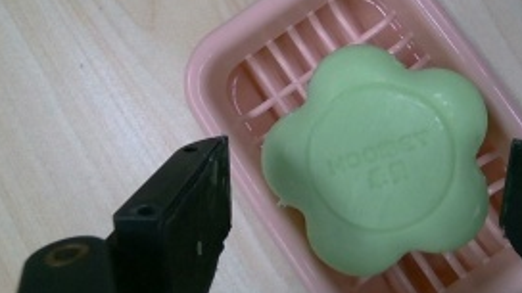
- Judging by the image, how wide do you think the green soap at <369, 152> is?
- 5.7 centimetres
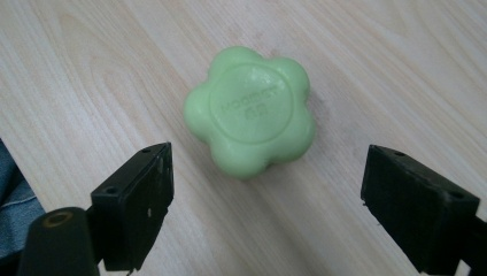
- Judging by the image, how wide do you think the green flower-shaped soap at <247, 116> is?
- 6.1 centimetres
